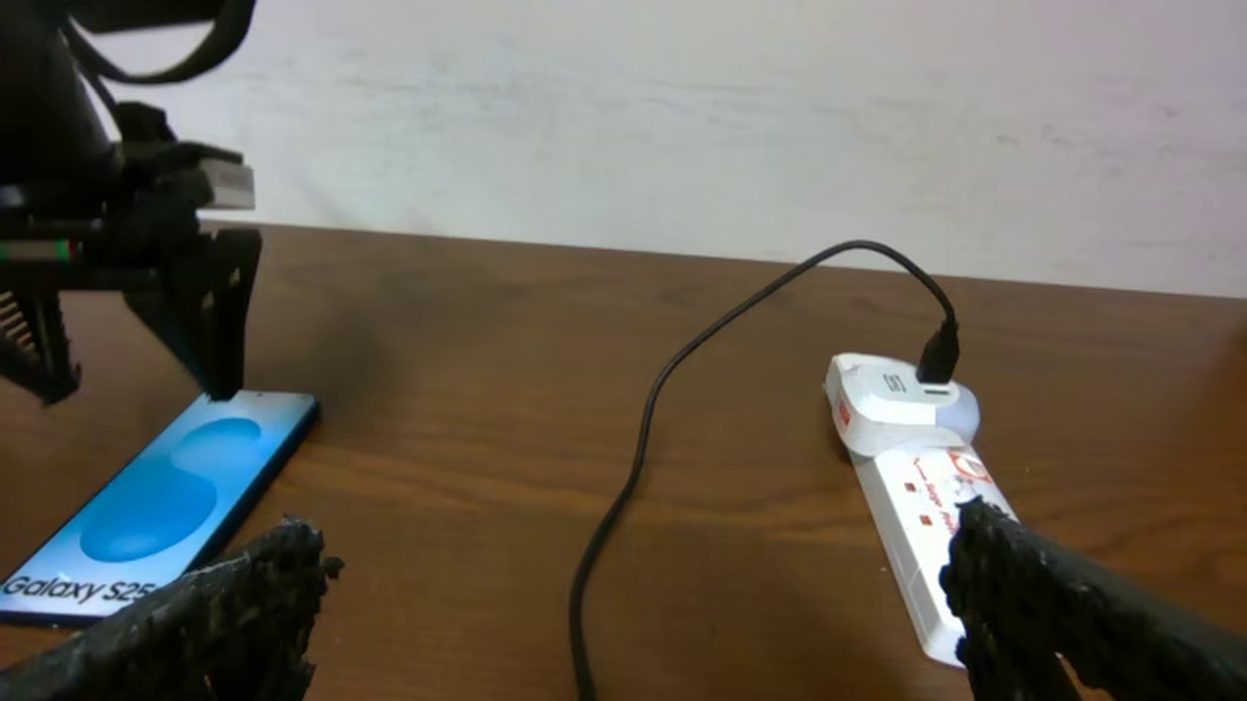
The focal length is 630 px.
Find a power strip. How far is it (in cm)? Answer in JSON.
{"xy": [906, 421], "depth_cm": 32.1}
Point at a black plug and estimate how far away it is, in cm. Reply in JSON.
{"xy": [942, 351], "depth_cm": 32.6}
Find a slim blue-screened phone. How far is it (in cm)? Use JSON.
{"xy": [158, 522], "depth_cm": 29.4}
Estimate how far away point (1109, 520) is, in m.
0.334
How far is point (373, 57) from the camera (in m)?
0.544
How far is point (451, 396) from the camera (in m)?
0.404
